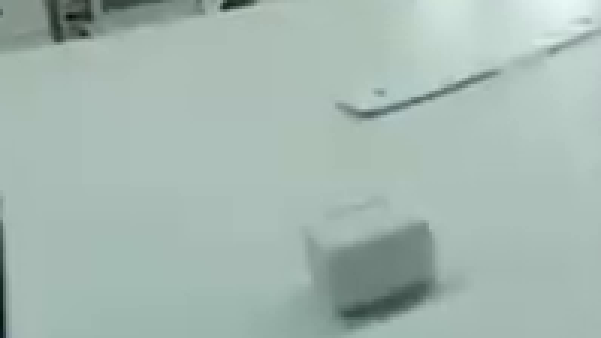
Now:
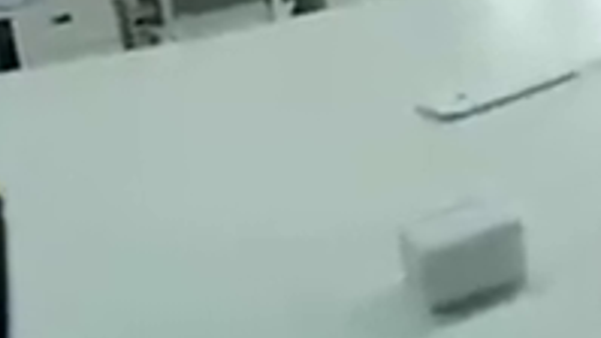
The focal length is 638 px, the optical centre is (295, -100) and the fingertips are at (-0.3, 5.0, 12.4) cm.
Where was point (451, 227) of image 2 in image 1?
[358, 228]
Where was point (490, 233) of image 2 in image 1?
[397, 234]
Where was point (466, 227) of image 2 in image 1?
[373, 228]
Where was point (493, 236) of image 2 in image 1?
[401, 237]
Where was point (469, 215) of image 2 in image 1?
[376, 215]
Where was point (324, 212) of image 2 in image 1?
[236, 209]
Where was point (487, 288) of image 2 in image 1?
[397, 290]
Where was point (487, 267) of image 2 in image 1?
[395, 268]
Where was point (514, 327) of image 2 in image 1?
[427, 331]
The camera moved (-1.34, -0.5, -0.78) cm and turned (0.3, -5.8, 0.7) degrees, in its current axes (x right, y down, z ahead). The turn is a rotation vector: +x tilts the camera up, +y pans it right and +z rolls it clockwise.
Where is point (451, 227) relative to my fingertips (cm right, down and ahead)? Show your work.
Match in image 1: (358, 228)
Lens distortion: too large to triangulate
Depth ≈ 23.6 cm
Right of the camera ≈ 6.5 cm
Down from the camera ≈ 13.7 cm
Offset = (right, down, depth) - fingertips = (6.5, 13.7, 23.6) - (-0.3, 5.0, 12.4) = (6.8, 8.7, 11.2) cm
Between the fingers? no
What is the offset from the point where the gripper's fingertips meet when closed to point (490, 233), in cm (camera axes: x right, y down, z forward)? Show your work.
Match in image 1: (397, 234)
Lens distortion: too large to triangulate
Depth ≈ 22.9 cm
Right of the camera ≈ 8.1 cm
Down from the camera ≈ 13.8 cm
Offset = (right, down, depth) - fingertips = (8.1, 13.8, 22.9) - (-0.3, 5.0, 12.4) = (8.4, 8.8, 10.5) cm
Between the fingers? no
